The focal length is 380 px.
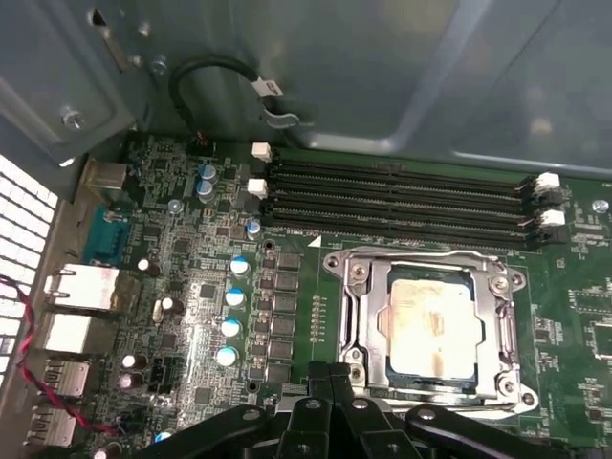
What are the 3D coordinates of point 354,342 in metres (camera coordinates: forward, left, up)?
(0.174, -0.023, -0.050)

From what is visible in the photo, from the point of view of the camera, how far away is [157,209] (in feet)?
0.631

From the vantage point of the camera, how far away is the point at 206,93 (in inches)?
6.81

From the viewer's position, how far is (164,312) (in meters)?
0.176

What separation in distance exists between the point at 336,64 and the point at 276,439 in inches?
5.43

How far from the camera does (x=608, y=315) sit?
189 millimetres

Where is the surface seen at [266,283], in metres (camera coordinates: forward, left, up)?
(0.183, 0.018, -0.024)

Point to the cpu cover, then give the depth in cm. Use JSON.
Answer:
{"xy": [497, 325], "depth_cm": 17.7}

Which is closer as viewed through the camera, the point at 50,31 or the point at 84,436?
the point at 50,31

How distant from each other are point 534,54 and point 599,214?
0.386 ft

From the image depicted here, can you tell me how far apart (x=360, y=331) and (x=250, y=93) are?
0.120 metres

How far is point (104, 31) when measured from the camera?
0.401 ft

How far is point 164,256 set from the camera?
0.607ft

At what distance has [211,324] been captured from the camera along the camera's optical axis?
176mm

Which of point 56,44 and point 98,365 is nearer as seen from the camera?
point 56,44

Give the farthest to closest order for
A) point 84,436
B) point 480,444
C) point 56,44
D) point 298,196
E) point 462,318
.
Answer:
point 298,196, point 462,318, point 84,436, point 56,44, point 480,444

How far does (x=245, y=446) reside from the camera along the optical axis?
0.097 metres

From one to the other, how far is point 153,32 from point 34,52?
0.047 m
